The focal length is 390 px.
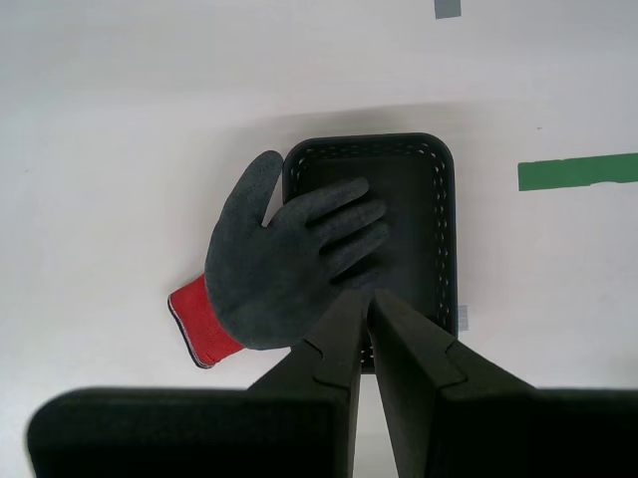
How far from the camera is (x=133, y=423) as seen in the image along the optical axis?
3.4 centimetres

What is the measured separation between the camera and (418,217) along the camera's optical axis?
12.43 inches

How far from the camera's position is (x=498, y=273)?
324mm

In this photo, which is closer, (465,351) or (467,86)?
(465,351)

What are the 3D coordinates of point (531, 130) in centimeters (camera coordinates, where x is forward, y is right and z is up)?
(32.5, 17.8, 9.2)

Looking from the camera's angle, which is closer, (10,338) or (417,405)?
(417,405)

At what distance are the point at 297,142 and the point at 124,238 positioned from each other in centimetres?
18.8

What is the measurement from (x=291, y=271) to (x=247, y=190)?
0.200 feet

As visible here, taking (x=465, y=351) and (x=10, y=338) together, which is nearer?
(x=465, y=351)

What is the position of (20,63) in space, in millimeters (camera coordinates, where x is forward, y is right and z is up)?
(389, -303, 178)

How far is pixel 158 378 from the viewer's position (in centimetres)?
35.8

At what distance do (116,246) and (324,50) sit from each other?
0.266 m

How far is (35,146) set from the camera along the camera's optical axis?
38.3 cm

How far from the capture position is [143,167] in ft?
1.202

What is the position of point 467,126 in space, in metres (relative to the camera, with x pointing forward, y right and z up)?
(0.331, 0.125, 0.096)

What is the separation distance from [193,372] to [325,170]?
21.7 cm

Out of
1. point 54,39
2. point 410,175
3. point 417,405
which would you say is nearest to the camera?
point 417,405

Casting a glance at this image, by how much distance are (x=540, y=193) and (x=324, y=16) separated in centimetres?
24.4

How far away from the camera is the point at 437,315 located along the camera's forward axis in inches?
12.29

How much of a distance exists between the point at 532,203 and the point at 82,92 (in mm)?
431

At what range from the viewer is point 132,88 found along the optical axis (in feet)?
1.219

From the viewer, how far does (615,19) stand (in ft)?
1.064

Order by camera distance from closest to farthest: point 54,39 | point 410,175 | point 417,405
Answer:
point 417,405
point 410,175
point 54,39
